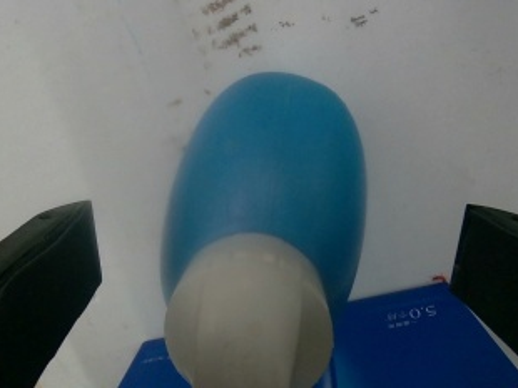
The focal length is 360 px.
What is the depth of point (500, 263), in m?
0.077
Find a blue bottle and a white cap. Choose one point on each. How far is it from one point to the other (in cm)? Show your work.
Blue bottle: at (264, 218), depth: about 7.8 cm
White cap: at (248, 316), depth: about 6.4 cm
Difference across the image: about 1.7 cm
Depth difference = 7.8 - 6.4 = 1.4 cm
Straight-line distance = sqrt(difference across the image^2 + depth difference^2) = sqrt(1.7^2 + 1.4^2) = 2.2 cm
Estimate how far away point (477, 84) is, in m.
0.223
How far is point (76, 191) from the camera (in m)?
0.272
